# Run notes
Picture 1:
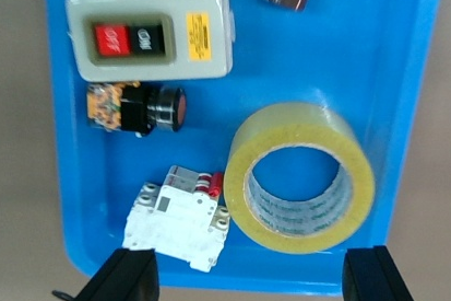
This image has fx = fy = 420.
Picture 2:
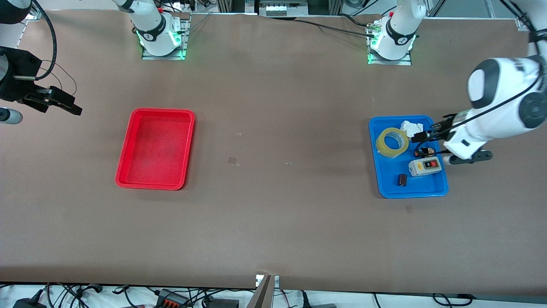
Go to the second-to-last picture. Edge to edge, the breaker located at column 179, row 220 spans 7.5 cm.
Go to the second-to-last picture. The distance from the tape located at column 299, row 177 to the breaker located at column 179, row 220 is 10.4 cm.
